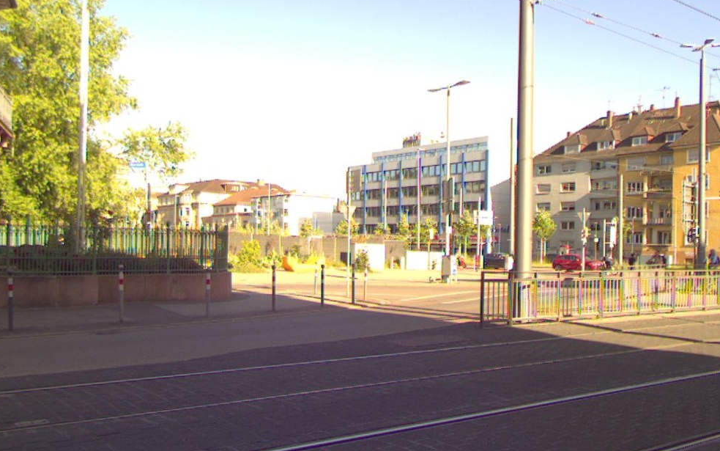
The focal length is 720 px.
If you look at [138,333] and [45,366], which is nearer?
[45,366]

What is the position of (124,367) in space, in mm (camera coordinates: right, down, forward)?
(-2625, 1508, 7823)

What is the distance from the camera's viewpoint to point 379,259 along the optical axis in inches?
2234

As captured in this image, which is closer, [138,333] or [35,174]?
[138,333]

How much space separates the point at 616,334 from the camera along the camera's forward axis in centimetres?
1174

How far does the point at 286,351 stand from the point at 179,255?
9.88 metres

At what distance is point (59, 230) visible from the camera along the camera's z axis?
58.9 ft

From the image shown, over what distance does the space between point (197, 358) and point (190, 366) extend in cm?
52

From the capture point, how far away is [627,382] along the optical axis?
764 centimetres

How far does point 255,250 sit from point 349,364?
122 feet

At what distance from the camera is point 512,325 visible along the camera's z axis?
1231 centimetres

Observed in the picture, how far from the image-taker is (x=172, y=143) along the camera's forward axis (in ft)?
202

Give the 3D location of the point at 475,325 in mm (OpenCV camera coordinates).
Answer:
(1918, 1619, 12184)

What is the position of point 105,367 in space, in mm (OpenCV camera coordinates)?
(-2822, 1503, 7763)

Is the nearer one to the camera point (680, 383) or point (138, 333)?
point (680, 383)

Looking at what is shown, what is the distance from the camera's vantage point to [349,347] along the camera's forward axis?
9.66 meters

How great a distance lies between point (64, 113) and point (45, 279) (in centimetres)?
3852

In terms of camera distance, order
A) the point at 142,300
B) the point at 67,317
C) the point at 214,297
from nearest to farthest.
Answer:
the point at 67,317 → the point at 142,300 → the point at 214,297

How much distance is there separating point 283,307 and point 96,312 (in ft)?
13.2

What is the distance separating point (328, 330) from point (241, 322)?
1.99 meters

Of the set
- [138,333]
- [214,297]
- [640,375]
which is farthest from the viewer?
[214,297]

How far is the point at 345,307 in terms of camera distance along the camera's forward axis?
53.2 ft

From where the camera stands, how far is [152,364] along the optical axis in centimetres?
793
